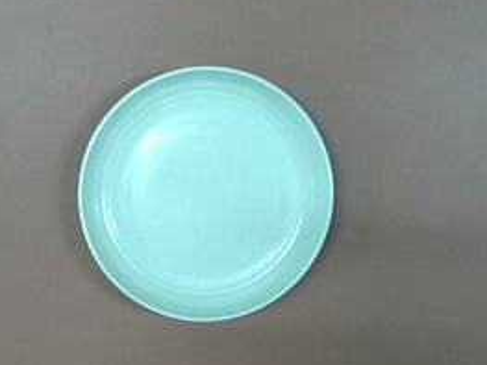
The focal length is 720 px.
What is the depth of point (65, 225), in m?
0.595
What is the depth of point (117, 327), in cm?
61.1
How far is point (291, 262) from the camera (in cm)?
57.7
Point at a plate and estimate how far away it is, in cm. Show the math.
Pixel: (204, 171)
Endpoints: (78, 194), (332, 194)
Apparent span = 332 - 78 = 254 px
Physical span: about 19.9 cm
Distance = focal length * physical span / apparent span = 720 * 19.9 / 254 = 56.4 cm
